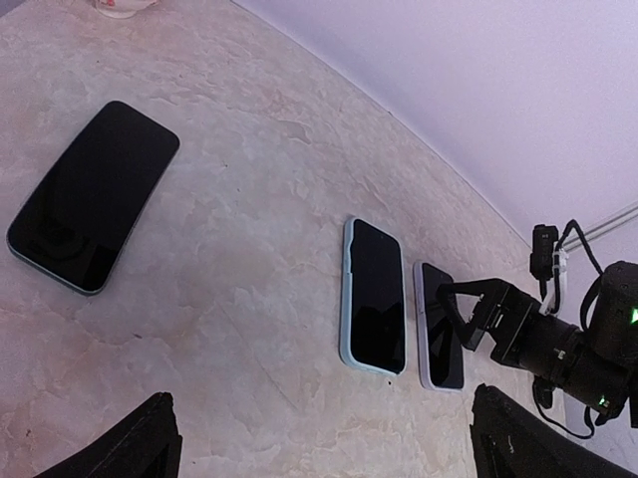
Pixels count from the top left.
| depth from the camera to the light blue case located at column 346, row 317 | 29.1 cm |
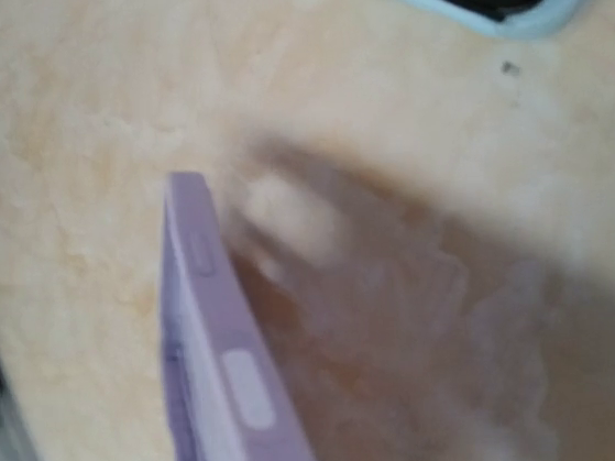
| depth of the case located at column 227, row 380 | 9.3 cm |
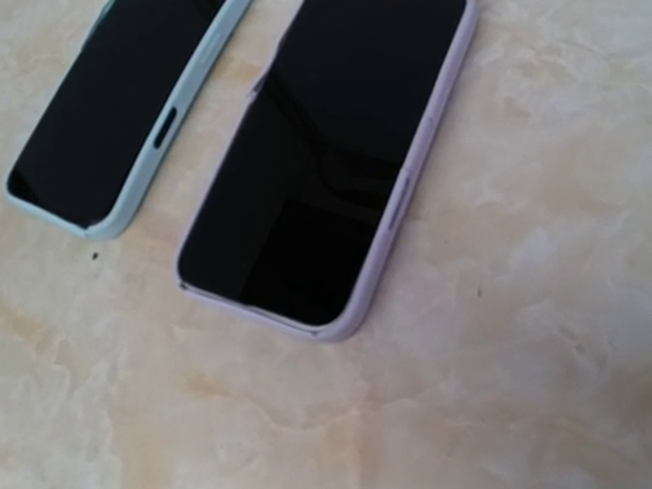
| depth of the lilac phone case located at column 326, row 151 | 23.7 cm |
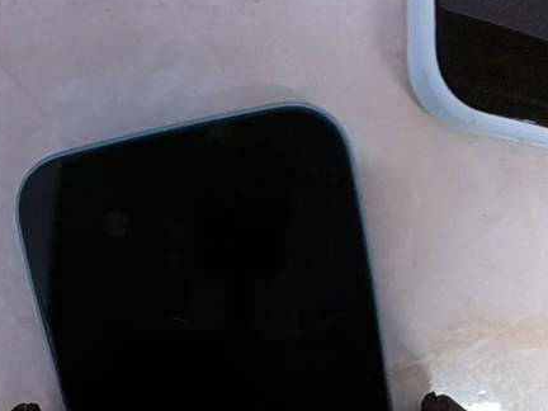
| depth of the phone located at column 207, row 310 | 8.9 cm |
